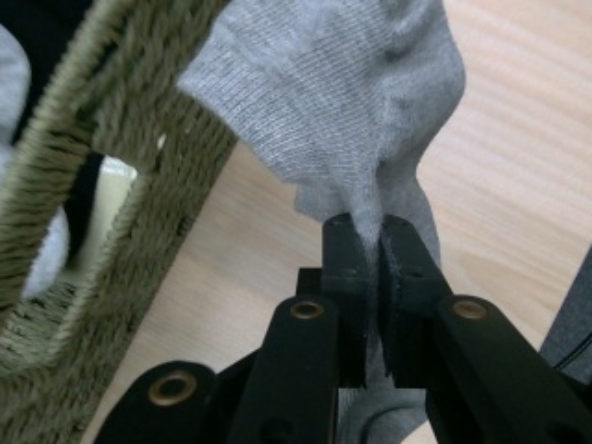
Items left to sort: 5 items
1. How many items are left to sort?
There are 5 items left to sort.
2. Pixel (487, 394) is how far from the camera? Don't use digits.
five centimetres
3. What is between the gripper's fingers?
A grey sock
4. How far into the scene is pixel (574, 108), counting from the camera? Don't use digits.
twenty centimetres
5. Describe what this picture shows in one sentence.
A black two-fingered gripper is holding a grey knitted sock above a light wooden surface, beside a woven basket.
6. the depth at the grey sock at (345, 102)? Don't use digits.
nine centimetres
7. How much distance separates the camera from pixel (550, 296)? Don't use digits.
twenty centimetres
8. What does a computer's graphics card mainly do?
It produces the images that are shown on the screen.
